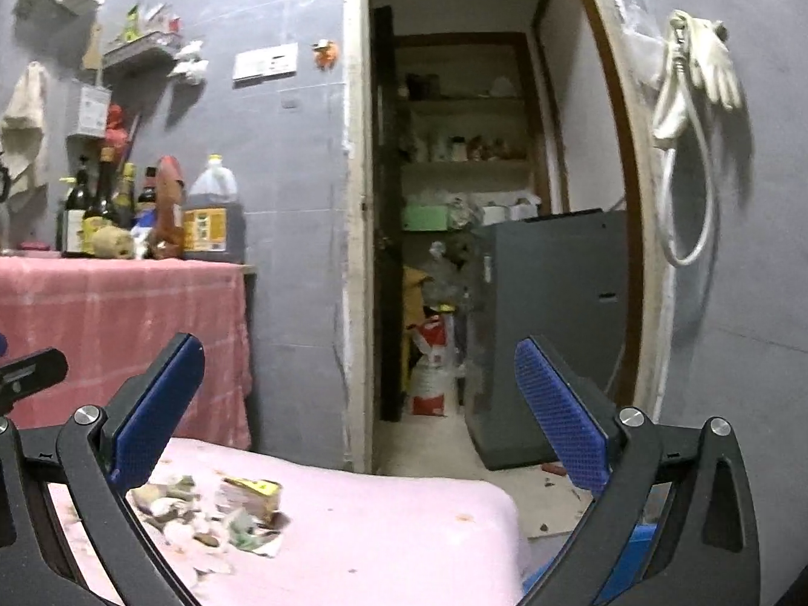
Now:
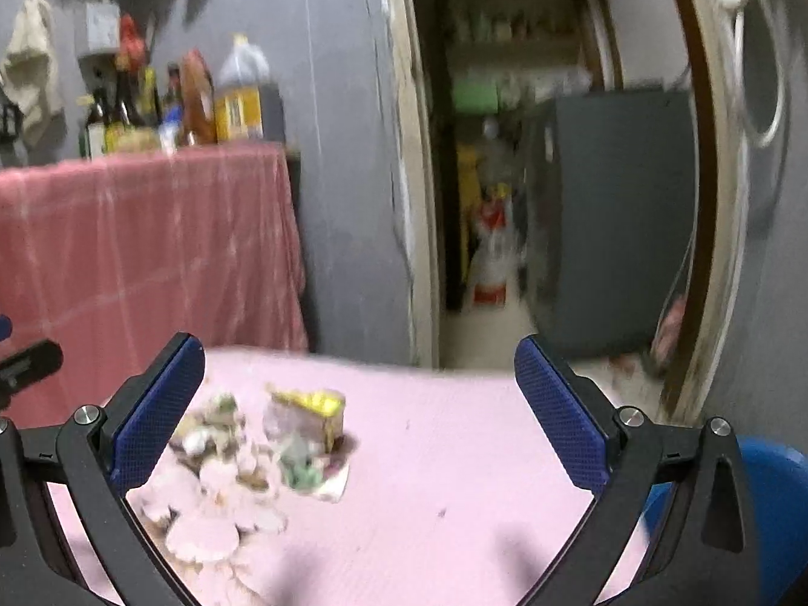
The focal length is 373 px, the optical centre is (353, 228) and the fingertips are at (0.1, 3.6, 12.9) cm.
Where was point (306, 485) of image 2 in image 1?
[249, 546]
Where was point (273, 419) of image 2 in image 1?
[223, 496]
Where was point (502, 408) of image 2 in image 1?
[418, 505]
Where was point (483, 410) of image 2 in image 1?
[401, 505]
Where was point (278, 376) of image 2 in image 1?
[227, 465]
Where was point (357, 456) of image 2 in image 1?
[289, 529]
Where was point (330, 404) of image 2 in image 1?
[270, 487]
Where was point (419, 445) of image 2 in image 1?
[341, 526]
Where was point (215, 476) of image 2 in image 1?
[176, 534]
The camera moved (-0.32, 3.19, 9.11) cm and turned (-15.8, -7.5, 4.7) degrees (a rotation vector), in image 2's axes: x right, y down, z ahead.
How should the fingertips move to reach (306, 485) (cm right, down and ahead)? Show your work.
Same point in image 1: (249, 546)
Lens distortion: too large to triangulate
Depth: about 21.3 cm
Right of the camera: about -3.3 cm
Down from the camera: about 17.9 cm
From the fingertips = (right, down, depth) - fingertips = (-3.3, 17.9, 21.3) - (0.1, 3.6, 12.9) = (-3.4, 14.3, 8.4) cm
If I closed now, would that point be between the fingertips? no
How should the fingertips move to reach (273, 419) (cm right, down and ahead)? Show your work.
Same point in image 1: (223, 496)
Lens distortion: too large to triangulate
Depth: about 25.6 cm
Right of the camera: about -6.2 cm
Down from the camera: about 14.7 cm
From the fingertips = (right, down, depth) - fingertips = (-6.2, 14.7, 25.6) - (0.1, 3.6, 12.9) = (-6.3, 11.1, 12.7) cm
If I closed now, would that point be between the fingertips? no
